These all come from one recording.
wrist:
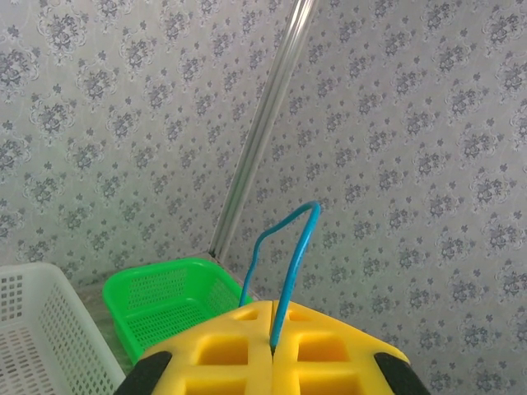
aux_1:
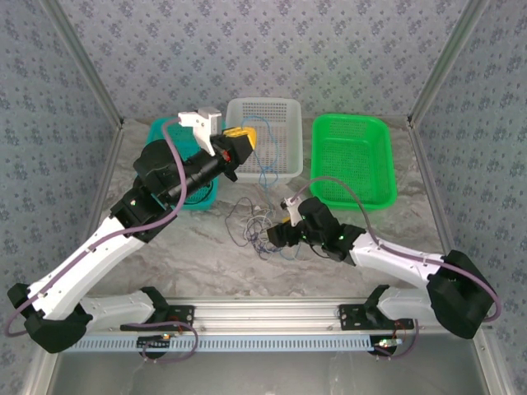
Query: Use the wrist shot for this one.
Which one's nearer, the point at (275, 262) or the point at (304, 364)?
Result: The point at (304, 364)
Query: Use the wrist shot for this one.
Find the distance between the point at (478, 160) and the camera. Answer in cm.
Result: 59.9 cm
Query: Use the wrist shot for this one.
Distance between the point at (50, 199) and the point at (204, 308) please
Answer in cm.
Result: 38.8 cm
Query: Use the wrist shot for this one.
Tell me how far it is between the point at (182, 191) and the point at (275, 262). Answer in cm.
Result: 32.0 cm
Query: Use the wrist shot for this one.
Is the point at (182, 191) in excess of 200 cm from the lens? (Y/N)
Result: N
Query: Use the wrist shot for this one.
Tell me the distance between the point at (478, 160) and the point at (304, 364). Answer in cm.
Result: 67.2 cm
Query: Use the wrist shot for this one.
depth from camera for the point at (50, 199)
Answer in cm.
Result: 56.5 cm
